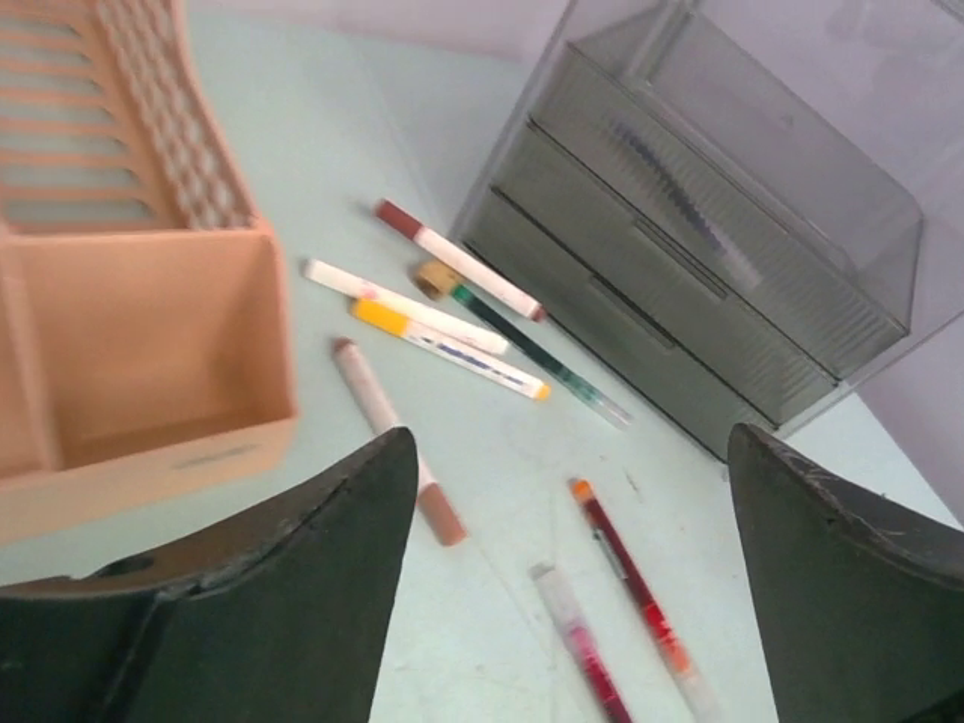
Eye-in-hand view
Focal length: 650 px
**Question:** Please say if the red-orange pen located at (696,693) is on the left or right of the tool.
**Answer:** Right

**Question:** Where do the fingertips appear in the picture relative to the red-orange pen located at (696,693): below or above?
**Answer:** Above

